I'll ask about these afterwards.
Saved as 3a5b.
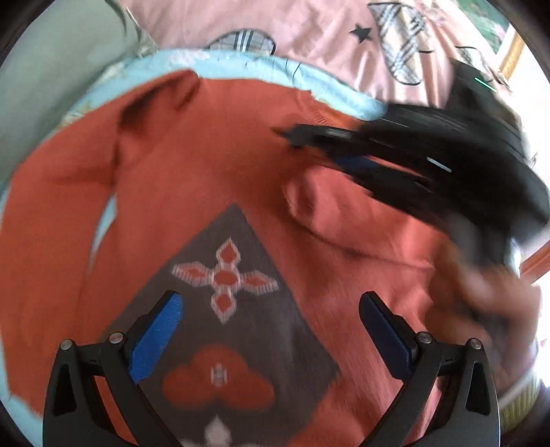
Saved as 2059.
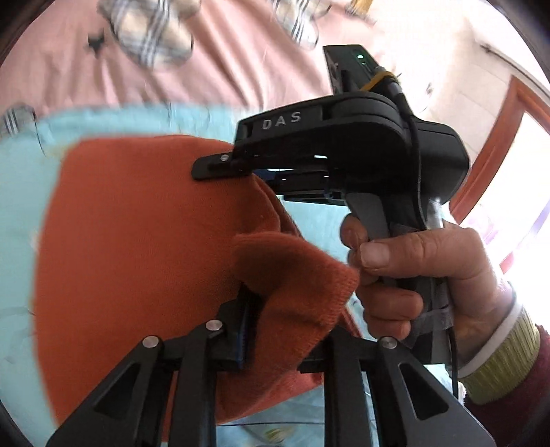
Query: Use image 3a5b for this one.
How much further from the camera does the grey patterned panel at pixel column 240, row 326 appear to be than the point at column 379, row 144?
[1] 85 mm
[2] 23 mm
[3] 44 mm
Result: [3]
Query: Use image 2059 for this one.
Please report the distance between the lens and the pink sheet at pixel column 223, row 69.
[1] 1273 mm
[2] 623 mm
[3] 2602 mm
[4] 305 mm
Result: [4]
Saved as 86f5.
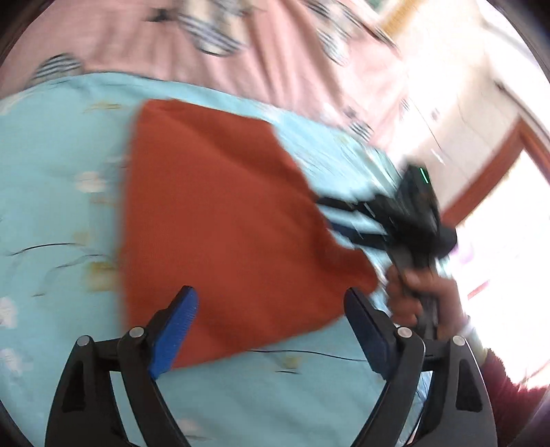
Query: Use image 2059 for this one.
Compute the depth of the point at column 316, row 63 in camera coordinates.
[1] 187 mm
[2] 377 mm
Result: [2]
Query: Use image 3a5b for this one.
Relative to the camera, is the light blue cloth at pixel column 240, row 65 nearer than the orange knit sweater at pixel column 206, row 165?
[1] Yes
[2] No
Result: [2]
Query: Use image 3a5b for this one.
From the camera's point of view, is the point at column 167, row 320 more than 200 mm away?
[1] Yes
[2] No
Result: [2]
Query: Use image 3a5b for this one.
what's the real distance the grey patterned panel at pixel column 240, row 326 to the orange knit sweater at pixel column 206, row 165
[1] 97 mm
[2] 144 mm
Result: [2]
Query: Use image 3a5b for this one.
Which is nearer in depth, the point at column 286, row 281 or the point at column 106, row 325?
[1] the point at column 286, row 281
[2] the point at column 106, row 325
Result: [2]
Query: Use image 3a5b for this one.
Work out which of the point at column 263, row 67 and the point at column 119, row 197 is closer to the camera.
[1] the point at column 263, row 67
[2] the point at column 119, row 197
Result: [2]
